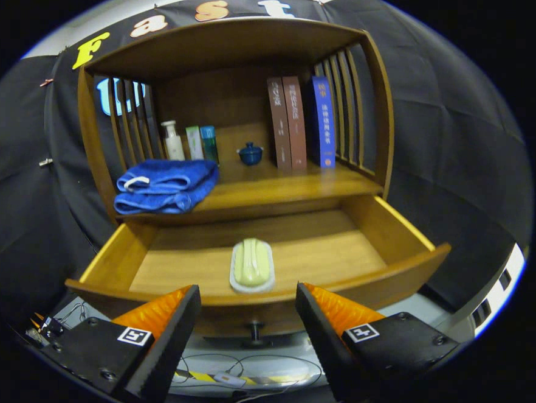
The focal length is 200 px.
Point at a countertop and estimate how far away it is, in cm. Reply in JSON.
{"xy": [293, 187], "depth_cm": 36.3}
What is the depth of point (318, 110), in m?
0.383
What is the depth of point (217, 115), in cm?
55.5
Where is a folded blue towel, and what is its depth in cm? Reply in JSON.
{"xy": [166, 186], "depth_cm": 33.0}
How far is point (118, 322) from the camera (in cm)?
7.0
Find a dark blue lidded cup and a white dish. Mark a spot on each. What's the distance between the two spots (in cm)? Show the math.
Dark blue lidded cup: pixel (251, 153), depth ≈ 49.7 cm
White dish: pixel (251, 265), depth ≈ 31.4 cm
Difference in the image plane ≈ 26.8 cm
Depth difference = 49.7 - 31.4 = 18.3 cm
Distance = √(difference in the image plane² + depth difference²) = √(26.8² + 18.3²) = 32.5 cm
